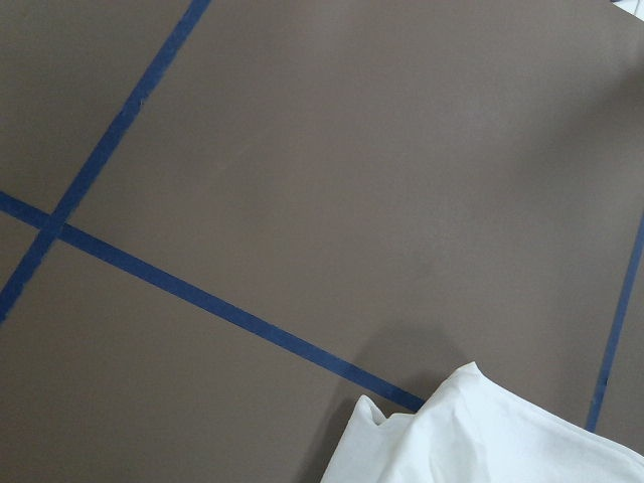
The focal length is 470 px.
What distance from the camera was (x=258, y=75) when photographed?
316mm

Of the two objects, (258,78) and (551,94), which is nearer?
(258,78)

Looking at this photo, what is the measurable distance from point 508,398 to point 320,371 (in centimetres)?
14.2

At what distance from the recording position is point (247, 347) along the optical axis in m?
0.289

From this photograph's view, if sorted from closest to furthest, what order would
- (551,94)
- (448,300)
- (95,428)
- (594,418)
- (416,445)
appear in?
(95,428) → (416,445) → (448,300) → (594,418) → (551,94)

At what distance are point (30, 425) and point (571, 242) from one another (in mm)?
389

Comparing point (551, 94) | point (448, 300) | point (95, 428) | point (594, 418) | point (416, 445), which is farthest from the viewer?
point (551, 94)

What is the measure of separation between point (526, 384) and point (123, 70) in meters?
0.350

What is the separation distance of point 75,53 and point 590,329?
0.413 metres

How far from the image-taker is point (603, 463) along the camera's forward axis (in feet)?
1.145

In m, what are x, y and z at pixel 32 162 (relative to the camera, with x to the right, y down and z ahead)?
(-0.167, -0.047, 0.269)

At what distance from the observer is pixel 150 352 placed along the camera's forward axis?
0.273 metres

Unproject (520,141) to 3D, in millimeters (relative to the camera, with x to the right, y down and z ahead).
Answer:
(158, -82, 372)

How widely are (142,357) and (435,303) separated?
19.5 cm

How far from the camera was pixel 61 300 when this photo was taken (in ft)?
0.865

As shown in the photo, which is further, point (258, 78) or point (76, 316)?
point (258, 78)

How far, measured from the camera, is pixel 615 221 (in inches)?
15.36

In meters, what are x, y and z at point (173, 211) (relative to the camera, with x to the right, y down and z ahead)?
(-0.091, -0.020, 0.288)

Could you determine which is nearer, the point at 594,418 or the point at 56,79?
the point at 56,79

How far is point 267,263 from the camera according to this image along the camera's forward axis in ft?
0.984

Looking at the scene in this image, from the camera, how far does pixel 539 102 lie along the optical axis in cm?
38.4

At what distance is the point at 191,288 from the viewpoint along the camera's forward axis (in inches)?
11.18

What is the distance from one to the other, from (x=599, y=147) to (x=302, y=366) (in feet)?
1.021
